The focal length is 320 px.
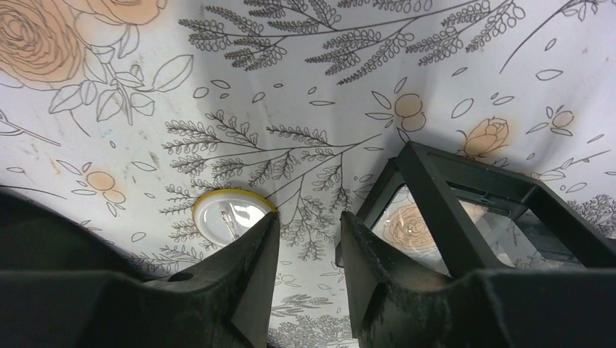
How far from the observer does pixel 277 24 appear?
0.102 meters

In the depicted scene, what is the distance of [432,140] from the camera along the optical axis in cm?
13.0

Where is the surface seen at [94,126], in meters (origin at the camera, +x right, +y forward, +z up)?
(-0.087, 0.125, 0.021)

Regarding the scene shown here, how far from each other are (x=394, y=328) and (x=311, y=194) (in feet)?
0.315

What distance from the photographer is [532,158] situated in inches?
5.35

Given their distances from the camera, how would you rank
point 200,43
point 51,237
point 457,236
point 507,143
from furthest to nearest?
point 51,237 → point 507,143 → point 200,43 → point 457,236

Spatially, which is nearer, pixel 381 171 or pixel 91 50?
pixel 91 50

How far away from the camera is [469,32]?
0.104 meters

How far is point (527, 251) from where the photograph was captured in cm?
12.7

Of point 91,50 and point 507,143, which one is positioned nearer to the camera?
point 91,50

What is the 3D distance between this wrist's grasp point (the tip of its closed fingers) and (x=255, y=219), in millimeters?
26

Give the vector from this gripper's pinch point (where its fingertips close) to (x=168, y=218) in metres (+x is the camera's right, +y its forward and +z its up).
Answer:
(-0.071, 0.009, -0.002)

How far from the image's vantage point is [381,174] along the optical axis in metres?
0.140

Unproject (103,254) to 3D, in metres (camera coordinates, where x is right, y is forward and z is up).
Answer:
(-0.112, 0.169, -0.041)

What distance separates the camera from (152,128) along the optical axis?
0.126 meters

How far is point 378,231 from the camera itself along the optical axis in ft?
0.542

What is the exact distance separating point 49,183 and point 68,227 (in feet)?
0.088

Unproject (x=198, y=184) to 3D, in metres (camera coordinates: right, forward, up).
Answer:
(-0.052, 0.144, -0.003)

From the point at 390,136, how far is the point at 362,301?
6.9 cm

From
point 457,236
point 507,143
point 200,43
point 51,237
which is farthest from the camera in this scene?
point 51,237

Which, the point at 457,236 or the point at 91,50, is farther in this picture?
the point at 91,50

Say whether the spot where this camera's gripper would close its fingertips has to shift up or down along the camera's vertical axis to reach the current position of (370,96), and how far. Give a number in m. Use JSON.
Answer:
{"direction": "up", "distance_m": 0.049}

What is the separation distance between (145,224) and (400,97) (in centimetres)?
13.8

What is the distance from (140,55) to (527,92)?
0.141 metres

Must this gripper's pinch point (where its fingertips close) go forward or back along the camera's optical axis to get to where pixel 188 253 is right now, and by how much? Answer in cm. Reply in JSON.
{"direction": "forward", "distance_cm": 2.6}

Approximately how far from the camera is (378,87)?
0.380ft

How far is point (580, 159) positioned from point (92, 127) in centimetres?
20.7
